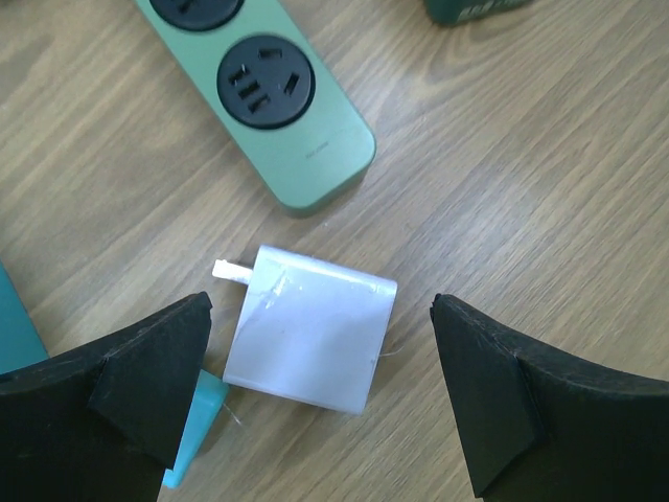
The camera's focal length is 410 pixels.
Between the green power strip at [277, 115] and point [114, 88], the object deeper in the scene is point [114, 88].
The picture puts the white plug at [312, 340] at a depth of 6 inches.
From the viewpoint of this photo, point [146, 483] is 4 inches away.
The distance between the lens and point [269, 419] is 7 inches.
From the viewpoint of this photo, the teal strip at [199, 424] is 6 inches away.
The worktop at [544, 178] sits 7 inches from the camera.
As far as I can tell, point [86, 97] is 7 inches from the camera.
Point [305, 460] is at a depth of 7 inches.
